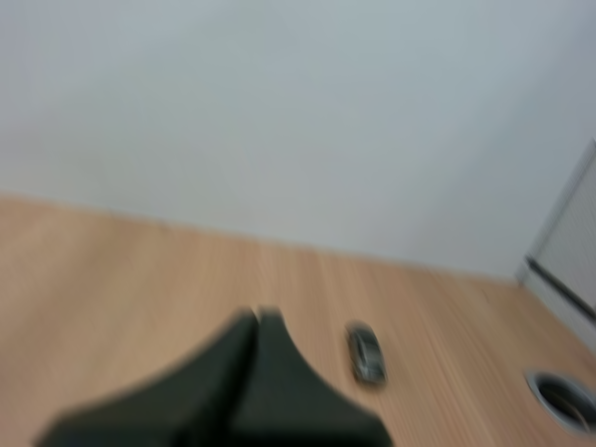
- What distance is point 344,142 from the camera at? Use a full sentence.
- Point 344,142 is at a depth of 17.7 inches.
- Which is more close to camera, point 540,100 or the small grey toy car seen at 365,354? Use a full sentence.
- Of point 540,100 and the small grey toy car seen at 365,354, the camera is closer to the small grey toy car seen at 365,354.
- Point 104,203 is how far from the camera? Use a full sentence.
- In this image, the depth of point 104,203 is roughly 18.5 inches.
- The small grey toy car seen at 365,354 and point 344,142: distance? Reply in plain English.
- Straight-line distance, the small grey toy car seen at 365,354 to point 344,142: 10.0 inches.
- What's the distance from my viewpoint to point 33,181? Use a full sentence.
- Along the camera's viewing axis, point 33,181 is 17.8 inches out.
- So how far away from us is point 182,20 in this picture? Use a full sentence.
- The distance between the lens and point 182,20 is 14.8 inches.
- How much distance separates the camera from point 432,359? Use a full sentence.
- The distance between the lens and point 432,359 is 14.3 inches.
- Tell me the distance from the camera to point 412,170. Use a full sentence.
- From the lens, point 412,170 is about 18.6 inches away.
